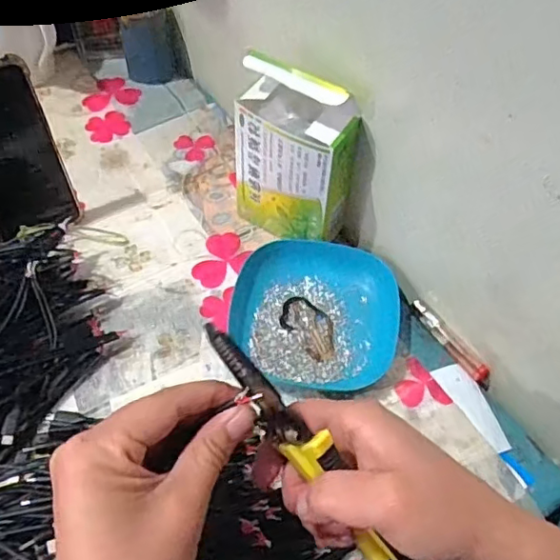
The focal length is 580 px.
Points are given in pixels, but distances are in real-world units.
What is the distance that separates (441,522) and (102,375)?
0.996ft

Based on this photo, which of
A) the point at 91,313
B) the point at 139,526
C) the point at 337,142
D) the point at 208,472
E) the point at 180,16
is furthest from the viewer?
the point at 180,16

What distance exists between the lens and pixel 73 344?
471 millimetres

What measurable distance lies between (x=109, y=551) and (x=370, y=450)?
0.410ft

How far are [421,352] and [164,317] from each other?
0.223 metres

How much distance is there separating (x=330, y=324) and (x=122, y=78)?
15.70 inches

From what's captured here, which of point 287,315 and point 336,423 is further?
point 287,315

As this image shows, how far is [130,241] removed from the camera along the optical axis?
544 mm

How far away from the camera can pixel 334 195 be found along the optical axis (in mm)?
487

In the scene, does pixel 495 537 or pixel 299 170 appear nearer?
pixel 495 537

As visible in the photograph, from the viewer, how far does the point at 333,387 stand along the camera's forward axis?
46.0cm

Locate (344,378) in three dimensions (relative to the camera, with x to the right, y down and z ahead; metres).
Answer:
(0.052, 0.080, 0.469)

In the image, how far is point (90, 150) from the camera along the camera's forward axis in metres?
0.610

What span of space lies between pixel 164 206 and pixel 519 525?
1.386 feet

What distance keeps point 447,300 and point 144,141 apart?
0.359 meters

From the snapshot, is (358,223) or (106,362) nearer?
(106,362)

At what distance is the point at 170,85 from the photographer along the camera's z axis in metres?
0.667

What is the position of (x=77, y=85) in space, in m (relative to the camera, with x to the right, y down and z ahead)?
(-0.235, -0.226, 0.668)

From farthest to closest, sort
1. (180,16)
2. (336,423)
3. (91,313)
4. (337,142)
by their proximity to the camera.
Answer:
(180,16)
(91,313)
(337,142)
(336,423)

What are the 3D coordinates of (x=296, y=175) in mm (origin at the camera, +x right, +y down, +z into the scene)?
(14, -85, 470)

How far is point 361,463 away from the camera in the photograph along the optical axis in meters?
0.283

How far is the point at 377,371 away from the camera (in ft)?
1.486

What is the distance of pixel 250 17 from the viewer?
518 millimetres
